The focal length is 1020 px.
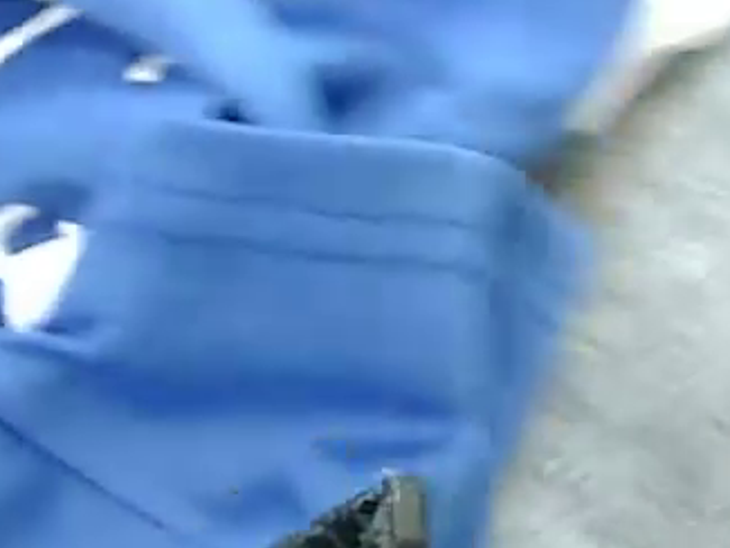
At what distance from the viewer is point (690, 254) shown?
0.199 metres

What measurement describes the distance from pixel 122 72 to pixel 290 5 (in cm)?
3.3

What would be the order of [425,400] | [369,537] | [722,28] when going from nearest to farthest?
1. [369,537]
2. [425,400]
3. [722,28]

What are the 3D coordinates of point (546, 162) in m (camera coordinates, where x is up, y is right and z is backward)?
(0.022, 0.036, -0.200)

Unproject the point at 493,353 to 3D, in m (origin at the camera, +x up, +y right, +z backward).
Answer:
(-0.014, 0.022, -0.175)

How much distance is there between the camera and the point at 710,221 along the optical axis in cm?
19.9

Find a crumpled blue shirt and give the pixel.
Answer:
(178, 261)

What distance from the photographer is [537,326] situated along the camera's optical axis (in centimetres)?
18.6

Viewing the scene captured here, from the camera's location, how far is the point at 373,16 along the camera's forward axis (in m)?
0.190

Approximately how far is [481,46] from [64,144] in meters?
0.074

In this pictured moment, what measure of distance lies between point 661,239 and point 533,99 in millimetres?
45

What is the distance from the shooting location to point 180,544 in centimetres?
17.7

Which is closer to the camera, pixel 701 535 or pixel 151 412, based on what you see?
pixel 151 412

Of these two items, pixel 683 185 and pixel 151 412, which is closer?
pixel 151 412

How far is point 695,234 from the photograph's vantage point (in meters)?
0.199

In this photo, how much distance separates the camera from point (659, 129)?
20.0 centimetres

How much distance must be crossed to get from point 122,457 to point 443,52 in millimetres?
90

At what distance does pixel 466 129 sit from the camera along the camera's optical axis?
17.5cm
